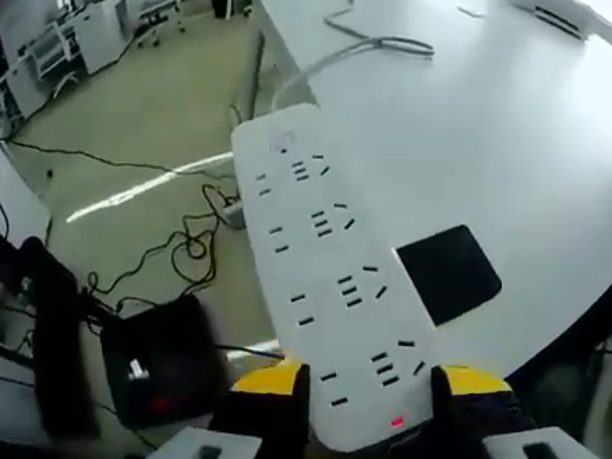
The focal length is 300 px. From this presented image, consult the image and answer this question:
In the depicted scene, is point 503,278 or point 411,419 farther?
point 503,278

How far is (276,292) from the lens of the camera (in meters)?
0.148

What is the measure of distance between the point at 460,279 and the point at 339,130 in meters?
0.145

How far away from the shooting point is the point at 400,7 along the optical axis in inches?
17.49

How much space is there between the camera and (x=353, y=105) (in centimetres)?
24.1

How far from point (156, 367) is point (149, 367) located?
2.6 centimetres

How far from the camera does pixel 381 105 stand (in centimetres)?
24.0

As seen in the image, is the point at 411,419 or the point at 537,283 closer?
the point at 411,419

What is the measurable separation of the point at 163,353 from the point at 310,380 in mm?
867

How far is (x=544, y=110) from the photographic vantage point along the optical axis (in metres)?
0.245

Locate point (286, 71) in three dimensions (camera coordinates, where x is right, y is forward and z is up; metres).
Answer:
(-0.032, 0.324, 0.192)

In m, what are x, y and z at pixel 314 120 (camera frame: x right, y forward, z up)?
(0.004, 0.208, 0.080)

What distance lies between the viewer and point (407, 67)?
28.4 cm

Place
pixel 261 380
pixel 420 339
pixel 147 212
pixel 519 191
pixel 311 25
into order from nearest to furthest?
pixel 261 380
pixel 420 339
pixel 519 191
pixel 311 25
pixel 147 212

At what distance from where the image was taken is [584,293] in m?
0.132

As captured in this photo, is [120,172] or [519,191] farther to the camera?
[120,172]

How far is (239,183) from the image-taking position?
0.621 feet

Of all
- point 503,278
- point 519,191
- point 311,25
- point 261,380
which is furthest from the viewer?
point 311,25

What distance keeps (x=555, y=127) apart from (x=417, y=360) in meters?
0.311

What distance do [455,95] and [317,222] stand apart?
215 mm

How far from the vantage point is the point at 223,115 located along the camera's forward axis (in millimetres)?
1478

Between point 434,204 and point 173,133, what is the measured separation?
159.0 centimetres

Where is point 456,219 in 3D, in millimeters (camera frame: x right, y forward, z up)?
(97, 172, 7)
